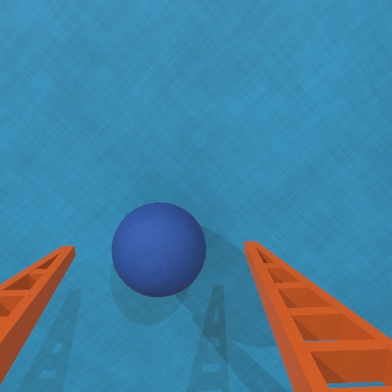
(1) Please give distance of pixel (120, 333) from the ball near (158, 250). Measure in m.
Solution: Around 0.082 metres.
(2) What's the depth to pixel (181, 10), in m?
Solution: Roughly 0.161 metres.
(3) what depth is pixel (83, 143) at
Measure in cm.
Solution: The depth is 17.4 centimetres.
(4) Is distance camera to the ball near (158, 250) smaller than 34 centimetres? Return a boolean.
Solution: True
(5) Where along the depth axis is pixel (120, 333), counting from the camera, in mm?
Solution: 199 millimetres, roughly.
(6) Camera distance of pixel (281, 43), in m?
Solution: Looks like 0.165 metres.
